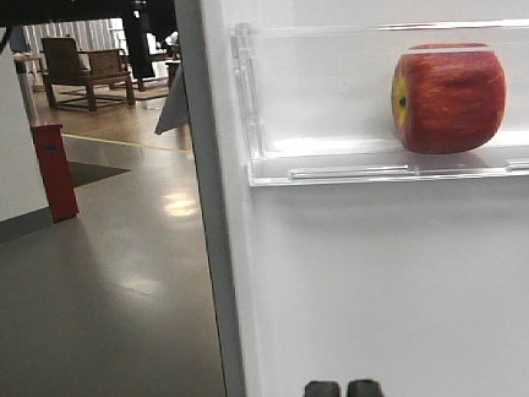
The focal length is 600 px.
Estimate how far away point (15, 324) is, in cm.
255.8
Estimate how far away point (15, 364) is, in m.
2.270
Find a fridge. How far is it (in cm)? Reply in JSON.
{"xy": [523, 283], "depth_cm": 47.7}
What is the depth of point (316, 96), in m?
0.401
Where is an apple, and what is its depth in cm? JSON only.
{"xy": [447, 85], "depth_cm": 34.2}
